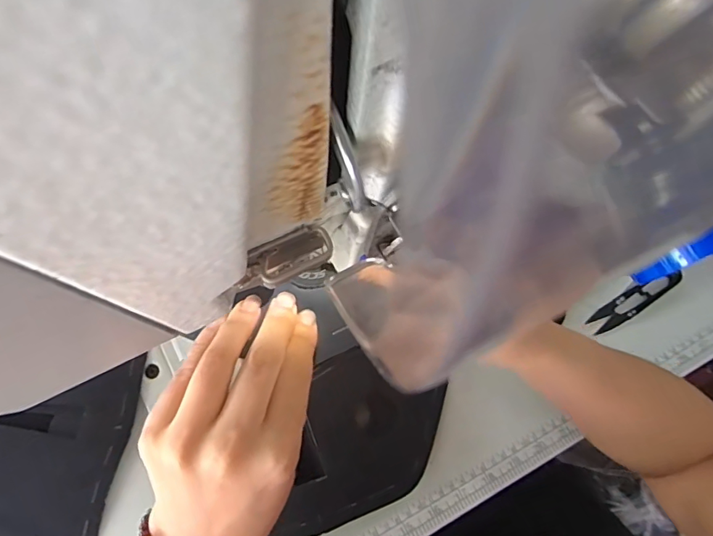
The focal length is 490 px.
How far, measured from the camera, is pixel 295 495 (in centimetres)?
36.2

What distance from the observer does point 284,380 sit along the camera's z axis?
0.705 feet

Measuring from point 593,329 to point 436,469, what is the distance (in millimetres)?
185

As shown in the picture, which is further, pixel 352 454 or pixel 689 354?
pixel 689 354

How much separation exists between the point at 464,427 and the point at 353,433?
9.9cm

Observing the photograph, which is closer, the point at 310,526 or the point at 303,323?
the point at 303,323

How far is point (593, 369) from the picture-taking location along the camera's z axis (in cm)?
27.8

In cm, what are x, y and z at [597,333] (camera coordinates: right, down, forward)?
(21.5, 5.8, 43.7)

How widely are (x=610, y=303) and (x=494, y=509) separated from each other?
0.725ft

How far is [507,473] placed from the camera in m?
0.401

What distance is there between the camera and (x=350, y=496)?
369mm

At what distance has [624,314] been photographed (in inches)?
17.61

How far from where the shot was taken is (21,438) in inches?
14.13

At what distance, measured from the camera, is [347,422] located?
1.268ft

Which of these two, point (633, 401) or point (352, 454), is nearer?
point (633, 401)

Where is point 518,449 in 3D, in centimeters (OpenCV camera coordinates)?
(13.5, 15.1, 40.9)

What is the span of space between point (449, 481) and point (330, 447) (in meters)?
0.104

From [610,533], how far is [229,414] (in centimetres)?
43.5

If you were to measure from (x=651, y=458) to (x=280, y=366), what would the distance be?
258 mm

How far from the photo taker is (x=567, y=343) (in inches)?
10.47

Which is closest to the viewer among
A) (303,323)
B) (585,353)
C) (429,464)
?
(303,323)

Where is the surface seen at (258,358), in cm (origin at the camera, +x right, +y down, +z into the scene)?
(-4.3, 3.9, 21.3)

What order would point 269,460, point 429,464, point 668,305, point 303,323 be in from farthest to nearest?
point 668,305 → point 429,464 → point 303,323 → point 269,460
